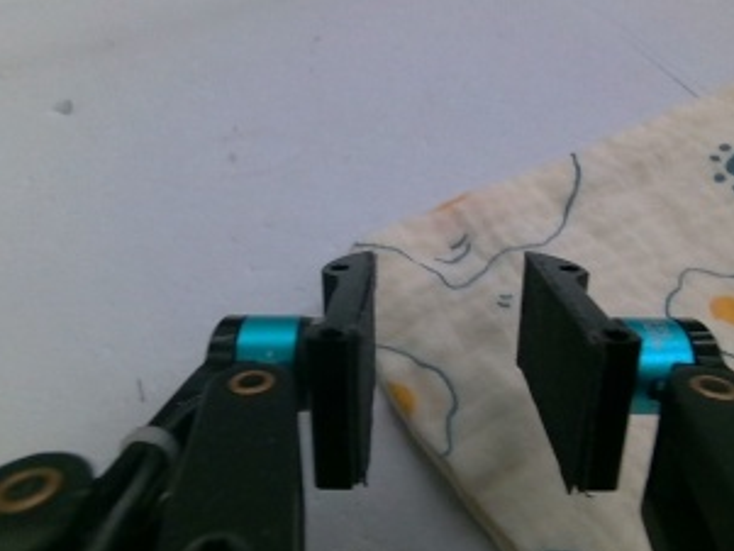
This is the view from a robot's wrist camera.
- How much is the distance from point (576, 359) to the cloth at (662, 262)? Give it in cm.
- Looks like 8.4 cm.
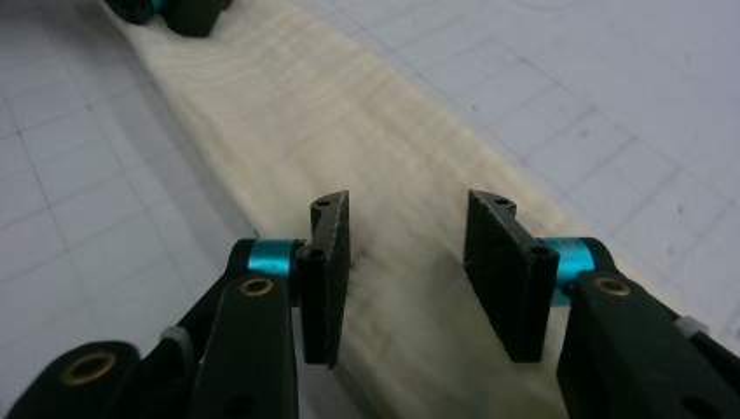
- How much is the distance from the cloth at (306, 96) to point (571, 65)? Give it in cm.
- Looks like 12.3 cm.
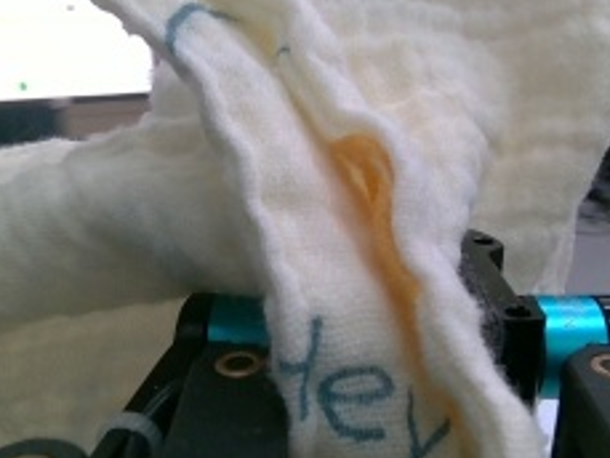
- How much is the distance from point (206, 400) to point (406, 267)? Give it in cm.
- Looks like 3.0 cm.
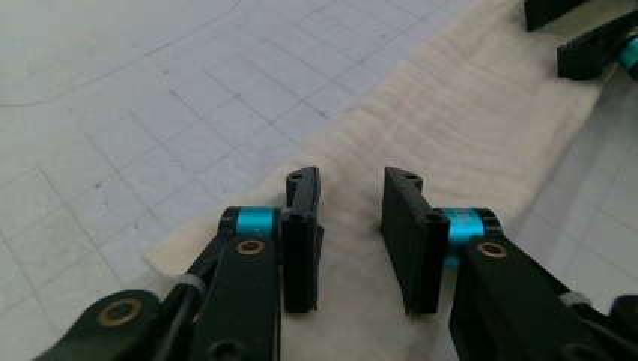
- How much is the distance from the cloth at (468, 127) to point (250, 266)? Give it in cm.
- Looks like 10.7 cm.
